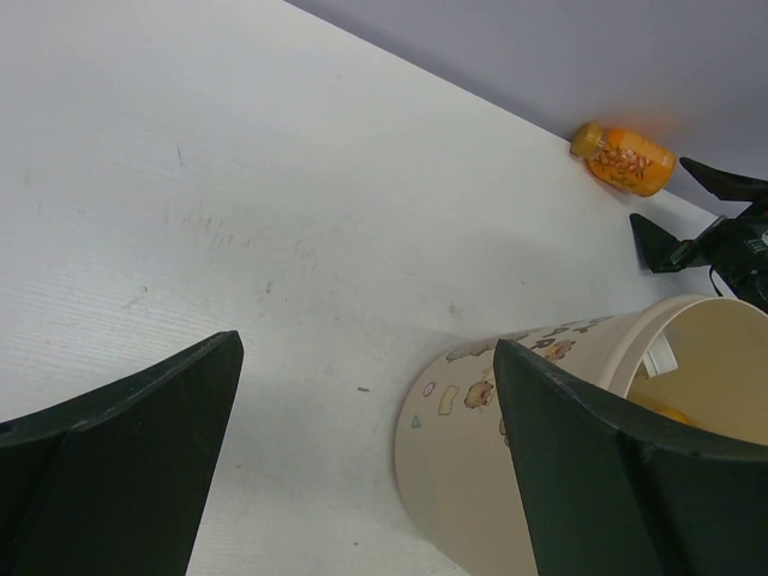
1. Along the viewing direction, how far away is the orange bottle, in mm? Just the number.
569
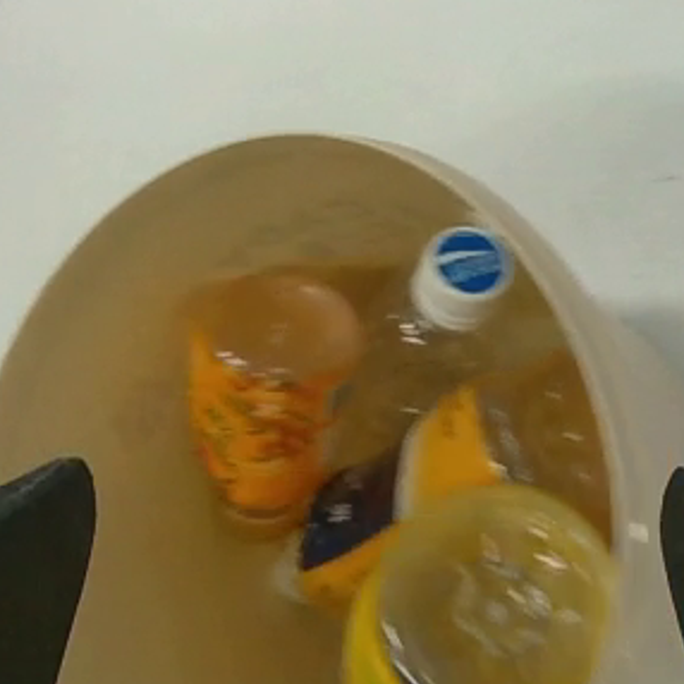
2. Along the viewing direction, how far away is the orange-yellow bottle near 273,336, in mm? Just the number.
337
